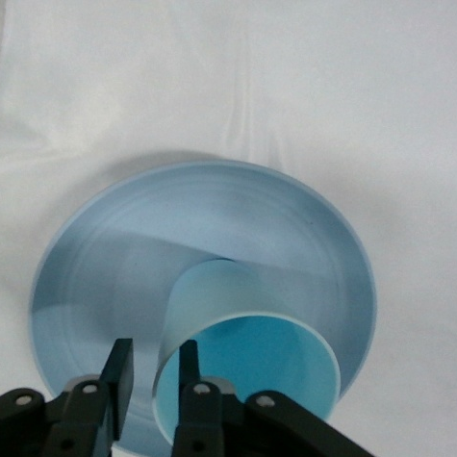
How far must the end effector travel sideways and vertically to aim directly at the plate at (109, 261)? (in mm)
left: 29, up: 43
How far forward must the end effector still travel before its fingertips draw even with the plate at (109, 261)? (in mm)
54
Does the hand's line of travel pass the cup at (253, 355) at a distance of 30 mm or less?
No
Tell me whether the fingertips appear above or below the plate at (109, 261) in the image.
Below
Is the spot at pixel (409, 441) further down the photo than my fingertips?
Yes
